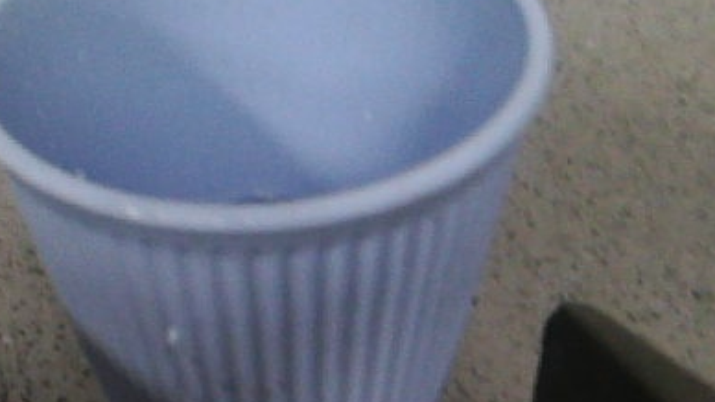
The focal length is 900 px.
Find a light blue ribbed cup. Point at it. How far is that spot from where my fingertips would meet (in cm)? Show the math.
Where the fingertips would meet: pixel (255, 373), depth ≈ 11.7 cm
Light blue ribbed cup: pixel (253, 109), depth ≈ 17.9 cm
Ahead = object depth - fingertip depth = 17.9 - 11.7 = 6.2 cm
Right of the fingertips ≈ 0.0 cm
Down from the fingertips ≈ -3.6 cm
Total distance = √(ahead² + right² + down²) = √(6.2² + 0.0² + (-3.6)²) = 7.2 cm
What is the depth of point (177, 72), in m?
0.170
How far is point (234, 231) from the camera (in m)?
0.099
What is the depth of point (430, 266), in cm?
11.5
